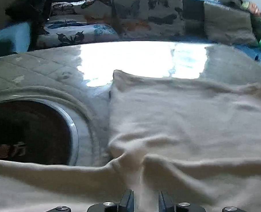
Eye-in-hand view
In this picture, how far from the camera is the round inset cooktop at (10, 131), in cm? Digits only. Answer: 25.8
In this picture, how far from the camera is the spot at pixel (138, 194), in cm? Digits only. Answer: 18.0
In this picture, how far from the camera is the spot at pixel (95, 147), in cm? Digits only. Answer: 24.1
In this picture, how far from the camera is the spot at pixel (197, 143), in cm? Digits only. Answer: 24.7
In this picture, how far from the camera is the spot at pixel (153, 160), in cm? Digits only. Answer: 20.0
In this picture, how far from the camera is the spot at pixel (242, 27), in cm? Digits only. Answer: 188.7
